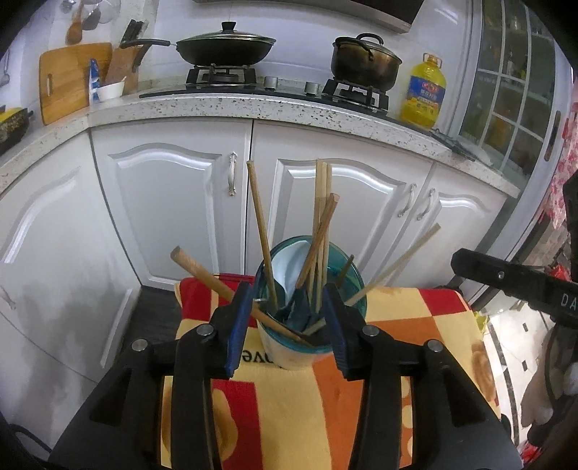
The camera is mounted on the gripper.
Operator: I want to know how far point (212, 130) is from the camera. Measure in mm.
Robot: Approximately 411 mm
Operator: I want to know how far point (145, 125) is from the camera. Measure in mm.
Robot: Approximately 384 mm
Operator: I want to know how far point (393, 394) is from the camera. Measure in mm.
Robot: Approximately 48 mm
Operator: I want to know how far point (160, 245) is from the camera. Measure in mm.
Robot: Approximately 638 mm
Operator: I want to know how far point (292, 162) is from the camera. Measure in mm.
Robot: Approximately 472 mm
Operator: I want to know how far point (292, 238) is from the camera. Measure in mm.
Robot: Approximately 247 mm
